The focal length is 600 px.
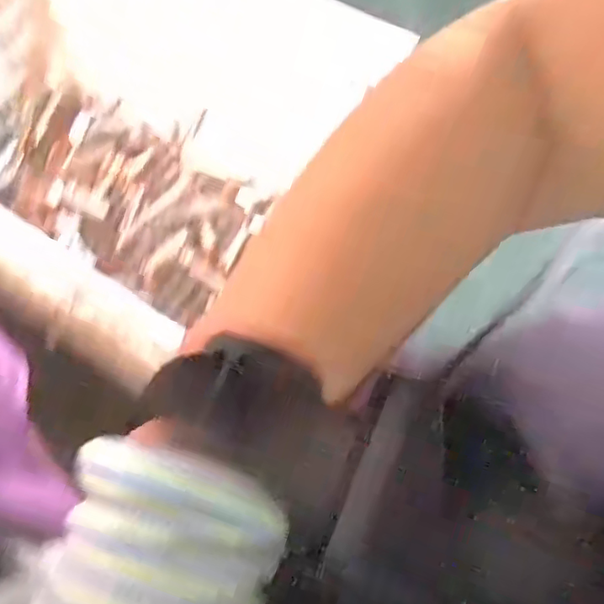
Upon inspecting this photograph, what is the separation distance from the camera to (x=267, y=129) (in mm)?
760

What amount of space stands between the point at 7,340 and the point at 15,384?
0.035 meters

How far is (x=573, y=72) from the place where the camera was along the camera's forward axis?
21.8cm

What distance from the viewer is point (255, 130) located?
0.765 meters

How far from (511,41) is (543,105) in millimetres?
23

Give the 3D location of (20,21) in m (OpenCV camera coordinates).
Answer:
(-0.359, -0.350, 0.775)

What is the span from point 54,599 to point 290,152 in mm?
689

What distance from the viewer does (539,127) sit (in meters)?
0.224

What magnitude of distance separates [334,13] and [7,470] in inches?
19.96

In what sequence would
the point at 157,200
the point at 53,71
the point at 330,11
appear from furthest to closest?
the point at 53,71 > the point at 157,200 > the point at 330,11

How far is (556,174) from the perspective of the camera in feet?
0.754

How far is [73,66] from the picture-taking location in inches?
35.18

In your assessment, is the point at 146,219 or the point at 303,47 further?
the point at 146,219

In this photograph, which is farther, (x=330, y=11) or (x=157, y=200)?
(x=157, y=200)

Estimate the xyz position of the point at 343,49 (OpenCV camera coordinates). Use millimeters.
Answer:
(37, -246, 644)

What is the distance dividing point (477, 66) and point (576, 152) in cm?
4.5

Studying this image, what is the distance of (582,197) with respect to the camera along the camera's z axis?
0.238 meters

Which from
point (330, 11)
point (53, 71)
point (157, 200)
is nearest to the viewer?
point (330, 11)

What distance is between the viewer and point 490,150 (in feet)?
0.750

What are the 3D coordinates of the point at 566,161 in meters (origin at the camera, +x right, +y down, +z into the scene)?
(0.089, -0.046, 0.227)

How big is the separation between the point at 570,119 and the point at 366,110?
6.7 centimetres

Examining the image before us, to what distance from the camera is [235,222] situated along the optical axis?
833mm
